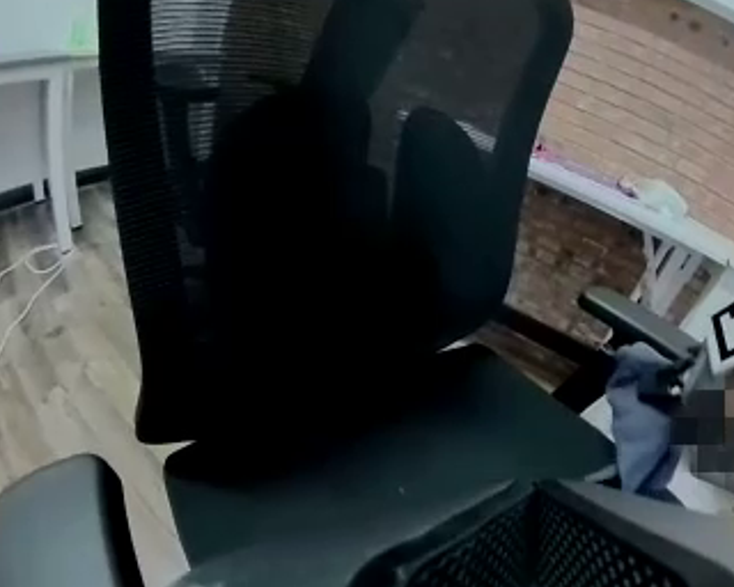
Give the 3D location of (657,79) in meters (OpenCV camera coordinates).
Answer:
(0.832, -0.733, 0.733)

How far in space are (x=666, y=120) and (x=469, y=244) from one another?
995 mm

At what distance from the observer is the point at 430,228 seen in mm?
378

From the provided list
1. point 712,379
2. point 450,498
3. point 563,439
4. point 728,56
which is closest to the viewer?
point 712,379

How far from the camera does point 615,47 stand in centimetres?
78.8

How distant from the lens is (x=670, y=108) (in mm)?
733

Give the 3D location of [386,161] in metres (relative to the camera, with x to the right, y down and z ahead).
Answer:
(0.013, -0.124, 0.328)

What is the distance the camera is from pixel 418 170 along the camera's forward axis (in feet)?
1.138

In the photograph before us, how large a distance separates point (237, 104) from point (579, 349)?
139.0 cm

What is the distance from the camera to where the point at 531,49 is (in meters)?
0.344

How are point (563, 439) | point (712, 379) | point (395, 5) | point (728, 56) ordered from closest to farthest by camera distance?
point (712, 379) < point (395, 5) < point (563, 439) < point (728, 56)

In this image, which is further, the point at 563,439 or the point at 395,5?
the point at 563,439

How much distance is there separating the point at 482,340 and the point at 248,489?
3.695 feet

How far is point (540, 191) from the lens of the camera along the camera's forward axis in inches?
44.03

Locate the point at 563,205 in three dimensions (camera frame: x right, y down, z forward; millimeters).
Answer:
(671, -334, 1079)

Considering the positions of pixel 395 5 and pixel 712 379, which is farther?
pixel 395 5

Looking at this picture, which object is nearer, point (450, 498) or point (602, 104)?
point (450, 498)

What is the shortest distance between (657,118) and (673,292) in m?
0.651

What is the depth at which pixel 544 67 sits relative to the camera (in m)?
0.361

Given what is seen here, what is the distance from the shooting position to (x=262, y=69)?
0.838 ft

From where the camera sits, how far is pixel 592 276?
1.089 m

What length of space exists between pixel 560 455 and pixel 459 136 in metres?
0.411

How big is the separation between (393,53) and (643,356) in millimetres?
401
